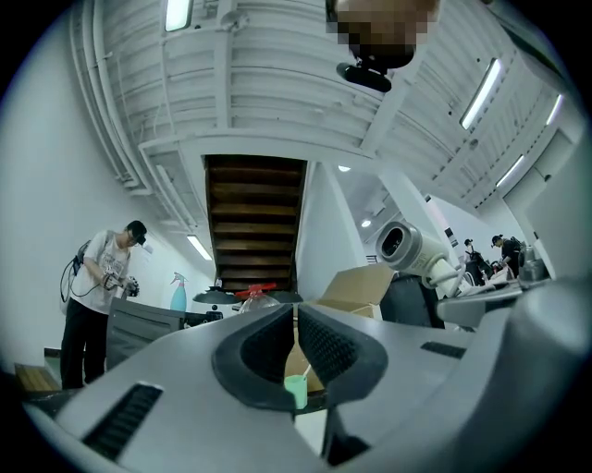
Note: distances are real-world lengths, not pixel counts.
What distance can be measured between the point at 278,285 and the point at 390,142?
297.1 cm

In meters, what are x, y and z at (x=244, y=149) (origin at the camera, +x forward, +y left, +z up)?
(1.298, 0.535, 0.935)

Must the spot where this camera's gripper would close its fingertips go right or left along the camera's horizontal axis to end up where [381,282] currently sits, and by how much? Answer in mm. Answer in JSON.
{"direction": "right", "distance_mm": 392}

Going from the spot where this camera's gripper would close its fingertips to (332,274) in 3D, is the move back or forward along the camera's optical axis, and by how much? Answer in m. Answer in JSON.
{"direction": "forward", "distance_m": 1.123}

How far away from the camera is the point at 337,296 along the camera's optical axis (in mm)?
822

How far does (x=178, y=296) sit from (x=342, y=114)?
215.1cm

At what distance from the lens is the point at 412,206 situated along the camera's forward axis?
1.219 m

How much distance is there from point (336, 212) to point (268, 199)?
3.281ft

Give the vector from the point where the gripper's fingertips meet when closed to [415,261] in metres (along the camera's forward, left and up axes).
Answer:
(0.033, -0.144, 0.022)

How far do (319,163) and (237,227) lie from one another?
4.623 ft

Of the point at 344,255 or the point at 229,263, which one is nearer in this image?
the point at 344,255

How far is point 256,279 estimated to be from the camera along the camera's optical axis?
7.815ft

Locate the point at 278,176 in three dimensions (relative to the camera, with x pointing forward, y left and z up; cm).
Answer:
(170.7, 20.7, 77.2)

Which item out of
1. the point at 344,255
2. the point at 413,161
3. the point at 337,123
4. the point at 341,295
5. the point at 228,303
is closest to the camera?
the point at 341,295

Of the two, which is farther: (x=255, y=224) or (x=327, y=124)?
(x=255, y=224)

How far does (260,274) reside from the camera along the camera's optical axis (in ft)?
7.639

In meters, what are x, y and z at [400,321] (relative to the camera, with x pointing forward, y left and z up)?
(0.760, -0.742, -0.598)

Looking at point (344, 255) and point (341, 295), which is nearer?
point (341, 295)

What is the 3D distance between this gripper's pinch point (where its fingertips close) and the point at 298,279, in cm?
256.4

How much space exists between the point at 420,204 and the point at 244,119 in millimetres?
2074

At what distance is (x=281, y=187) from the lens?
5.929 feet

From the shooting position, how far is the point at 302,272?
7.406ft

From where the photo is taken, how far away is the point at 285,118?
126.9cm

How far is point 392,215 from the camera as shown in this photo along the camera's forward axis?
247.04 inches

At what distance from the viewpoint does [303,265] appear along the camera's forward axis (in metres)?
2.200

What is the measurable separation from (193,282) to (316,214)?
3811 millimetres

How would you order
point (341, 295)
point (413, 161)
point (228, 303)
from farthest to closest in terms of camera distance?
point (413, 161) > point (228, 303) > point (341, 295)
